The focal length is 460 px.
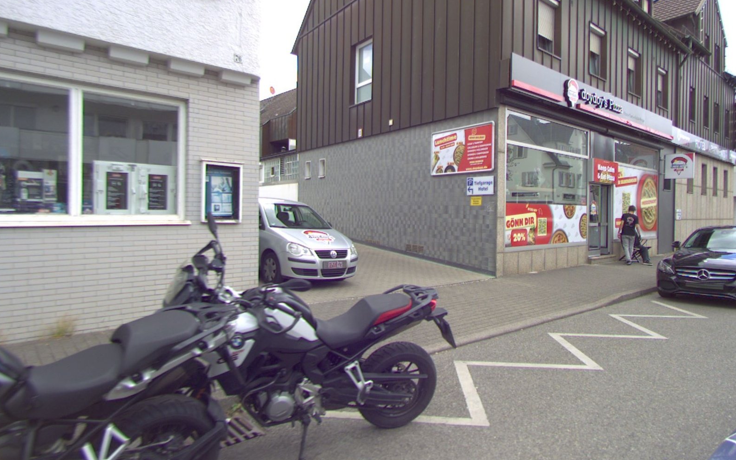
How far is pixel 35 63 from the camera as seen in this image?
4675 millimetres

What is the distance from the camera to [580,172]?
13.1 metres

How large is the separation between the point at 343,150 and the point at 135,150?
7.88 m

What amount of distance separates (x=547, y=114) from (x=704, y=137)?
1271 centimetres

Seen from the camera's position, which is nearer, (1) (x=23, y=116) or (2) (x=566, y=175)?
(1) (x=23, y=116)

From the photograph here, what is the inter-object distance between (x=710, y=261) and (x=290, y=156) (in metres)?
15.2

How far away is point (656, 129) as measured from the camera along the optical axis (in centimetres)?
1532

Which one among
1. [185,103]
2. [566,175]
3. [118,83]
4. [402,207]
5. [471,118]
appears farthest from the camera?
[566,175]

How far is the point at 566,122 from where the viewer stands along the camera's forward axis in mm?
12251

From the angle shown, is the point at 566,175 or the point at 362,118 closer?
the point at 362,118

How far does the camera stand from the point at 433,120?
11.9m

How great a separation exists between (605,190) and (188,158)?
13.1 metres

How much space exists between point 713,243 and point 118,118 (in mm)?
12764

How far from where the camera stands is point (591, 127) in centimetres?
1310

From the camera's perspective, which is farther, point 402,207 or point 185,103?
point 402,207

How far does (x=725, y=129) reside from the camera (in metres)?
22.5

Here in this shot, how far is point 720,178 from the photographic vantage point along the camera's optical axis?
22539 mm

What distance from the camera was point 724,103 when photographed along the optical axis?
22395 mm

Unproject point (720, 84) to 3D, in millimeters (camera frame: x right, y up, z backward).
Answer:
(16946, 6717, -21875)

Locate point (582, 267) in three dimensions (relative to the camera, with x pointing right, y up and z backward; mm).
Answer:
(5517, -921, -11936)

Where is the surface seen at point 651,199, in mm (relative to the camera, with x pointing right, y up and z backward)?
(10144, 1065, -16465)

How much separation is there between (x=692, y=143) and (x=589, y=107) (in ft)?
32.1

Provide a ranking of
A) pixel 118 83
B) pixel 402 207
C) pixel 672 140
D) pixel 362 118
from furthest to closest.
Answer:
pixel 672 140 → pixel 362 118 → pixel 402 207 → pixel 118 83
